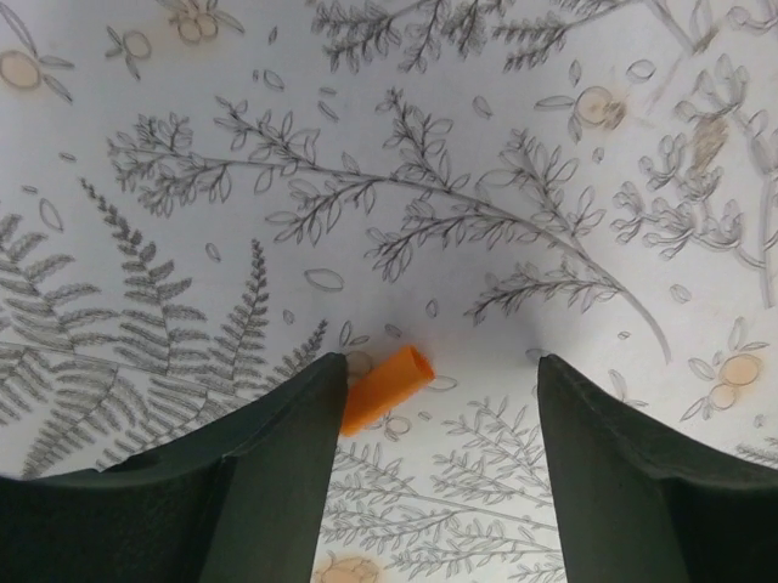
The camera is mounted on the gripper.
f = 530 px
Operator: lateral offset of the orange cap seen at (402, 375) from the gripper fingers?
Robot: About 0.4 in to the left, I think.
